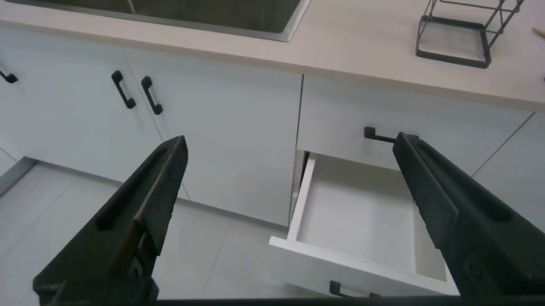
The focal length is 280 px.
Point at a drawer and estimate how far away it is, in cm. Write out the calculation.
Location: (464, 127)
Opposite edges: (300, 114), (499, 146)
Size in the image = sqrt((499 - 300)**2 + (146 - 114)**2) = 202 px
True size ~ 37.7 cm
Distance = focal length * true size / size in the image = 280 * 37.7 / 202 = 52.3 cm
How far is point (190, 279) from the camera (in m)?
1.002
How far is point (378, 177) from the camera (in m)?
0.828
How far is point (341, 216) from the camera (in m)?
0.750
